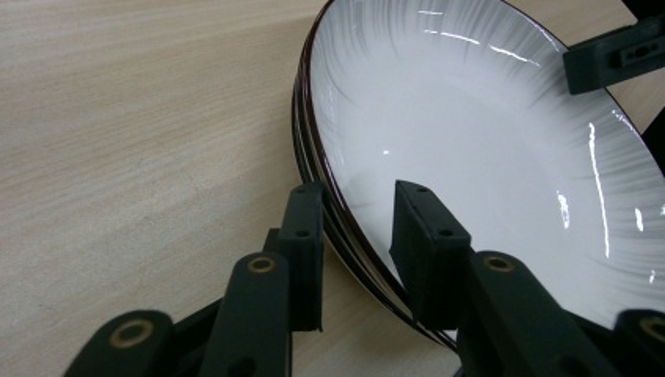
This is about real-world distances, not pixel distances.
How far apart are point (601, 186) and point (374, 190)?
0.457 ft

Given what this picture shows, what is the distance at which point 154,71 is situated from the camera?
14.6cm

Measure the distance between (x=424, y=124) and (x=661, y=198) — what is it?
0.423 ft

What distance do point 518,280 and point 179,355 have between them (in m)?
0.063

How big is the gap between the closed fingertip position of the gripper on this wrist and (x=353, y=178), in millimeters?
27

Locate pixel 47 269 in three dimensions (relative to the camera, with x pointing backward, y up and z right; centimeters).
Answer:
(-10.6, -2.5, -9.0)

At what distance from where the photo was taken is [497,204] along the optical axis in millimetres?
178

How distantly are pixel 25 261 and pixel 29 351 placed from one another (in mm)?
26

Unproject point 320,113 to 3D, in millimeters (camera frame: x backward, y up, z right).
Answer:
(-137, 30, -5)

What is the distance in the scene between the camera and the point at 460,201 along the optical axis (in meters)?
0.170

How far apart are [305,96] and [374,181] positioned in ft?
0.187

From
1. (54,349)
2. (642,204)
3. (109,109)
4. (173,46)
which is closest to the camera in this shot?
(54,349)

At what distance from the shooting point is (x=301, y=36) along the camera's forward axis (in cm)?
18.8

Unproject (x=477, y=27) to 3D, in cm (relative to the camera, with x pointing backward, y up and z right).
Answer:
(-18.7, 8.9, 8.0)

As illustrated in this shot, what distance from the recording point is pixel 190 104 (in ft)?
0.481

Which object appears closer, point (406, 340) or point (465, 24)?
point (406, 340)

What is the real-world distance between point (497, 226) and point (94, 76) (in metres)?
0.195

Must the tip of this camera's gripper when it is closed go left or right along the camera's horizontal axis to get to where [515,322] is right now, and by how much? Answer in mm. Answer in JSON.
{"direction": "right", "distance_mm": 20}

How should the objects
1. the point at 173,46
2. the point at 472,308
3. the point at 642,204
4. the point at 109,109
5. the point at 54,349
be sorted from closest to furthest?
1. the point at 472,308
2. the point at 54,349
3. the point at 109,109
4. the point at 173,46
5. the point at 642,204

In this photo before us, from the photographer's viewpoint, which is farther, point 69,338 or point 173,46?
point 173,46

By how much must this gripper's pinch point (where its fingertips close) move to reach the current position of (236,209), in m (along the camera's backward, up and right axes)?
(-0.024, -0.001, -0.049)

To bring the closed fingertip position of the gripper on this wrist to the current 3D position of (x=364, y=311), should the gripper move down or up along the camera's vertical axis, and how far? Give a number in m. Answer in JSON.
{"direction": "down", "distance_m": 0.044}

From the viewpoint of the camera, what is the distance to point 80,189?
0.388 feet

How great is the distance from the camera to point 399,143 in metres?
0.164

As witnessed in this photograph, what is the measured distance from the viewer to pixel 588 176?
0.190 m

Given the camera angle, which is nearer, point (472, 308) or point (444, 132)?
point (472, 308)

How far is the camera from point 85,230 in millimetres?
115
